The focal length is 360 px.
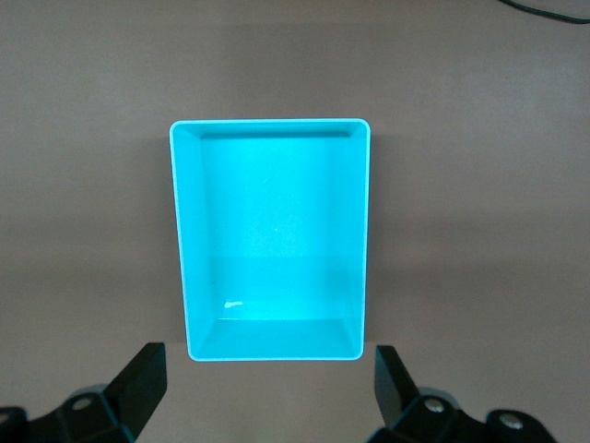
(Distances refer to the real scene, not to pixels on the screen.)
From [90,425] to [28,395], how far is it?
2.239ft

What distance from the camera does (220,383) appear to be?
1.958 ft

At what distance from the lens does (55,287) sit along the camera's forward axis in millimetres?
562

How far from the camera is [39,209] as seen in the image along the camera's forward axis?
53.8 centimetres

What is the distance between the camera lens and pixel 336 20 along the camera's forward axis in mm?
484

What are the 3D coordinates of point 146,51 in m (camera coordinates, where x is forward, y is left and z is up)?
(0.493, 0.211, 0.239)

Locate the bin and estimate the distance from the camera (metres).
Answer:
[272,240], 0.544 metres

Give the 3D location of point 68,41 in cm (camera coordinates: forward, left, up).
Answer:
(49.1, 31.8, 25.1)

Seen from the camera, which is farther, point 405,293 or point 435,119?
point 405,293

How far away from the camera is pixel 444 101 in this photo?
505mm

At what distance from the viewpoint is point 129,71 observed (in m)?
0.498

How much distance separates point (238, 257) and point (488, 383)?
0.465 meters

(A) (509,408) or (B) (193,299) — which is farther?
(A) (509,408)

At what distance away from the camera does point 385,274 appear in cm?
55.5

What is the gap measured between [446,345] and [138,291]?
50.4 cm

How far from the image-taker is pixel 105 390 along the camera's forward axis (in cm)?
11.4

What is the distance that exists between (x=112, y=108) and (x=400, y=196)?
0.437 m

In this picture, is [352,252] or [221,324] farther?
[221,324]
